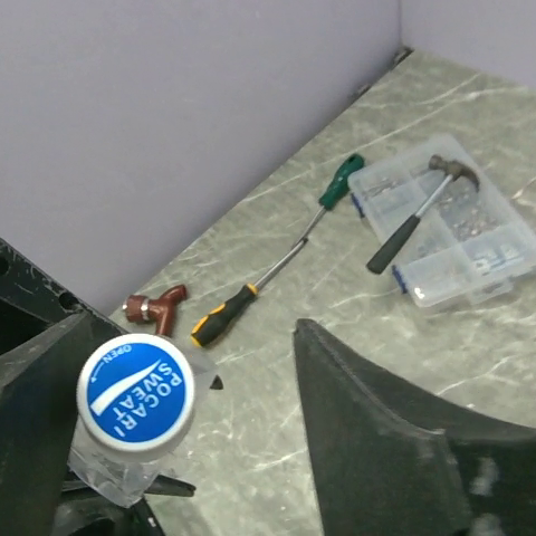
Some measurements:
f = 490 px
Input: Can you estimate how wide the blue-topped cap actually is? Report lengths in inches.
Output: Approx. 1.1 inches
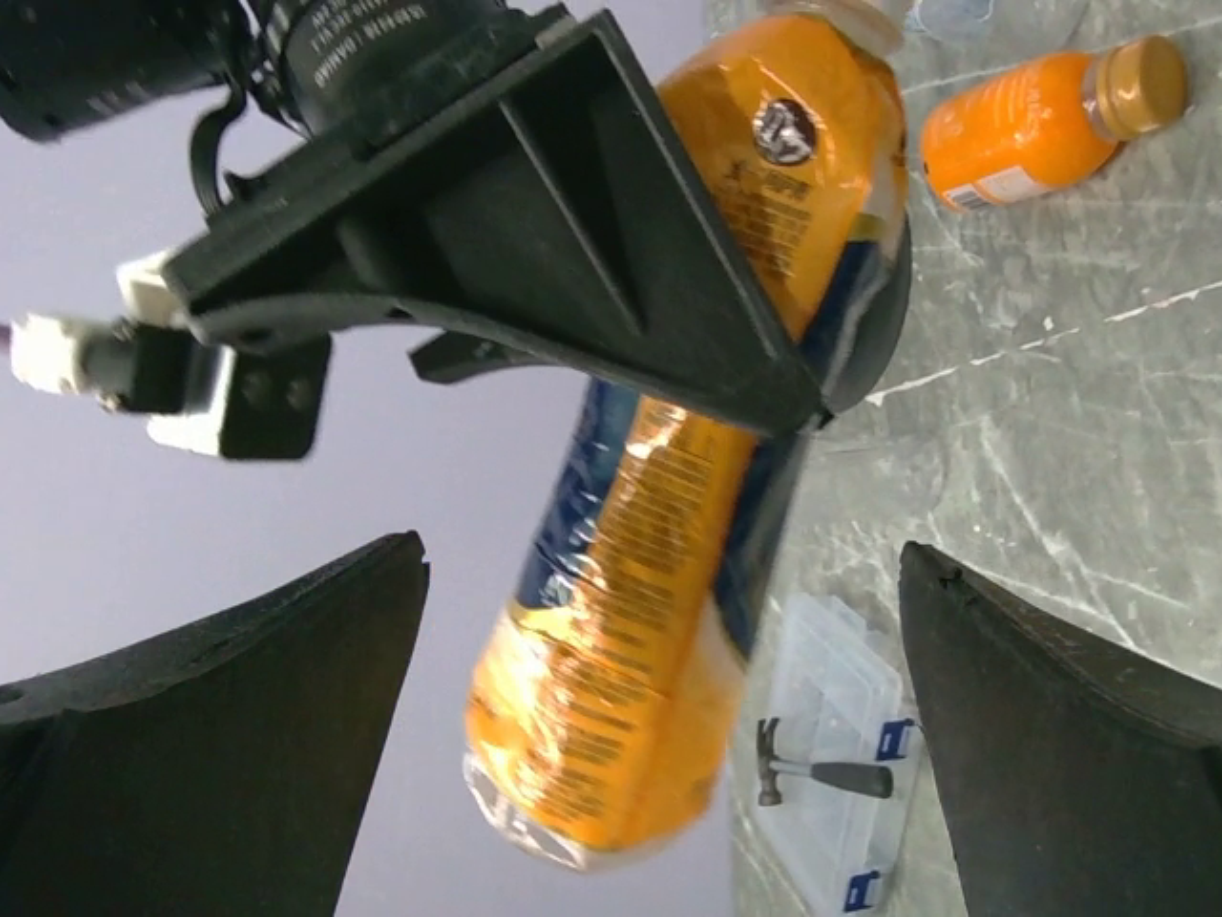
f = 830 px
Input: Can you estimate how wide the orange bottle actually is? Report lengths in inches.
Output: Approx. 2.4 inches
